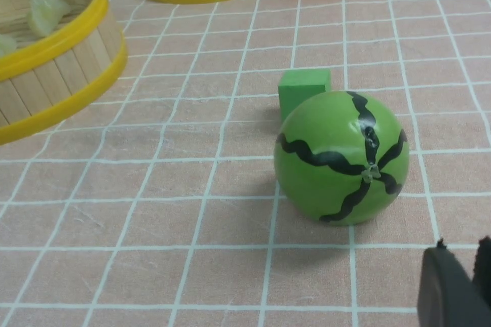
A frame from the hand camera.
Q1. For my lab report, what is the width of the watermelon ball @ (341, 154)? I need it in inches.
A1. 2.9 inches

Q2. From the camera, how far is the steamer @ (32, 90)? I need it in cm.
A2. 37.5 centimeters

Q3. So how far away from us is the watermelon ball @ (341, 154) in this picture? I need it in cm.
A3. 23.2 centimeters

